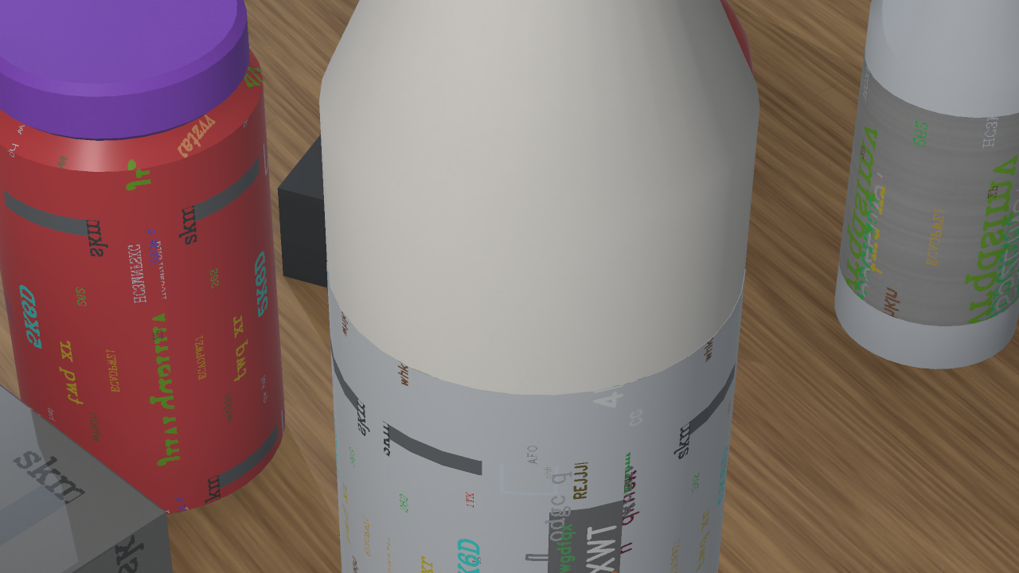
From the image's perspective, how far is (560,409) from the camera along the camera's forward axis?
41.5 centimetres

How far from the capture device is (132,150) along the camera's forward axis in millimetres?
528

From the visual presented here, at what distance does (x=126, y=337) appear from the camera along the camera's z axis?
21.93 inches

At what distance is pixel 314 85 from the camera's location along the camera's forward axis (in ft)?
2.453

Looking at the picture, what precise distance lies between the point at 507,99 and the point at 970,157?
9.71 inches

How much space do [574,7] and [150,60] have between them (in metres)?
0.169

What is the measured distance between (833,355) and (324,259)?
0.141 meters

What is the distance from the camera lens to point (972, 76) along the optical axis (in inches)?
23.14

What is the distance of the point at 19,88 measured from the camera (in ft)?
1.715

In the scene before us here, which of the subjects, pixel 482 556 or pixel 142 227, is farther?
pixel 142 227

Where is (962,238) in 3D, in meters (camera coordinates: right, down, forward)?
(0.116, -0.012, 0.619)

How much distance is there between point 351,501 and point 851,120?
1.054 feet

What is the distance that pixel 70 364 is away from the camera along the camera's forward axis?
1.855 ft

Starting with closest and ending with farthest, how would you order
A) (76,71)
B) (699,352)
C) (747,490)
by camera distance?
(699,352)
(76,71)
(747,490)

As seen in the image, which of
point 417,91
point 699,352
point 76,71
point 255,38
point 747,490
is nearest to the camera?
point 417,91

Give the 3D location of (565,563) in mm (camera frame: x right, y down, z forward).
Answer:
(10, 50, 439)

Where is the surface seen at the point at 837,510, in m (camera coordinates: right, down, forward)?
(0.082, 0.056, 0.605)

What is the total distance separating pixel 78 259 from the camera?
21.39 inches

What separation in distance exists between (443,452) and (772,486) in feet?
0.665

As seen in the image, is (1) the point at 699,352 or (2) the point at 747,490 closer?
(1) the point at 699,352

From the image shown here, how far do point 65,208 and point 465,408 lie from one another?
0.153 metres

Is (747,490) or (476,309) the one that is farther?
(747,490)

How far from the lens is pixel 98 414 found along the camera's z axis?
0.573 meters
